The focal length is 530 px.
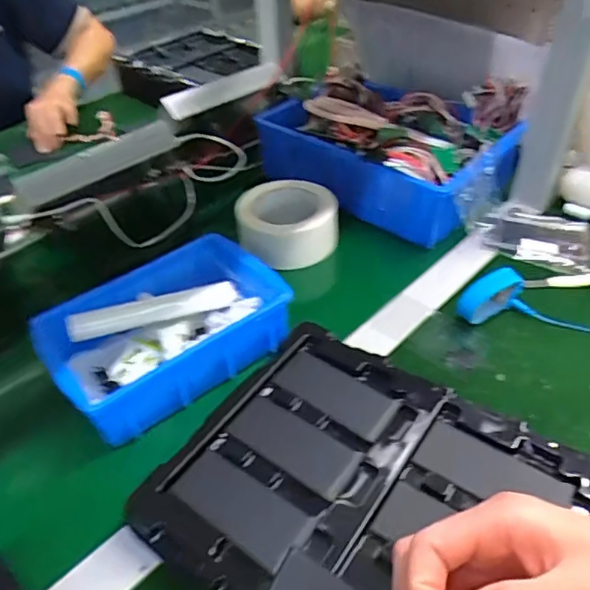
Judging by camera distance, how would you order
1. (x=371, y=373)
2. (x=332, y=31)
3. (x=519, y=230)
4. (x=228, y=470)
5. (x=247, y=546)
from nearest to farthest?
(x=247, y=546) → (x=228, y=470) → (x=371, y=373) → (x=519, y=230) → (x=332, y=31)

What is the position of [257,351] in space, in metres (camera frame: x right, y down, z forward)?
(-0.034, 0.052, 0.488)

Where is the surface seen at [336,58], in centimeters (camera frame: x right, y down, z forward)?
(6.9, -39.1, 88.1)

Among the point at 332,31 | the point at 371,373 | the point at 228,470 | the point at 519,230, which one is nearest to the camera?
the point at 228,470

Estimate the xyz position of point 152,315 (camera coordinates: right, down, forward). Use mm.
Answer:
(-133, 19, 495)

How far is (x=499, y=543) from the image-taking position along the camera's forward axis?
0.234 m

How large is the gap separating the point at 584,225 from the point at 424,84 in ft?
1.078

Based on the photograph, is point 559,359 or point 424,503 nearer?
point 424,503

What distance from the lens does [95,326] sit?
0.479 metres

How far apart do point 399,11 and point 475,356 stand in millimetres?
420

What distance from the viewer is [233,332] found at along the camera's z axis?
44.9 centimetres

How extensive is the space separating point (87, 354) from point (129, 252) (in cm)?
20.3

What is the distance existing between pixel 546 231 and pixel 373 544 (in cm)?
42.5

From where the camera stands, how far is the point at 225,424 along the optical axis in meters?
0.413

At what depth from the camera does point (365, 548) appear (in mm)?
341

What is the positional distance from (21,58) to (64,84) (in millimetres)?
145

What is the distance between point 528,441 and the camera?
0.383 meters

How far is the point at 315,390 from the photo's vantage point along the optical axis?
0.431 meters

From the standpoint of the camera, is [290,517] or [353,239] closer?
[290,517]

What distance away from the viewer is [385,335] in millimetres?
518

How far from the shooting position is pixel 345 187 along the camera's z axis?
2.011 ft

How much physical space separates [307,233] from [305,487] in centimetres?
27.9

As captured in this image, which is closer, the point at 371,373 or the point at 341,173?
the point at 371,373
